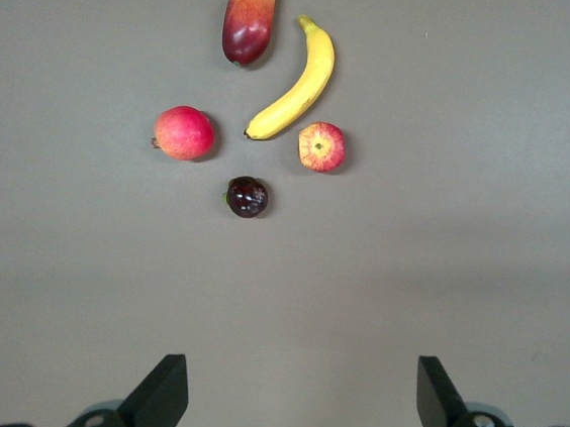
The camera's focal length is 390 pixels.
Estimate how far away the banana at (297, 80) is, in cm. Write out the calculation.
Physical size ≈ 16.5 cm
Endpoints: (272, 136), (322, 29)
Apparent size = √((322 − 272)² + (136 − 29)²) = 118 px
Distance from the camera = focal length × physical size ÷ apparent size = 390 × 16.5 ÷ 118 = 54.5 cm
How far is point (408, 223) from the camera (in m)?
0.603
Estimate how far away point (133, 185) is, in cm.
60.7
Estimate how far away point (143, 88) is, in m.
0.587
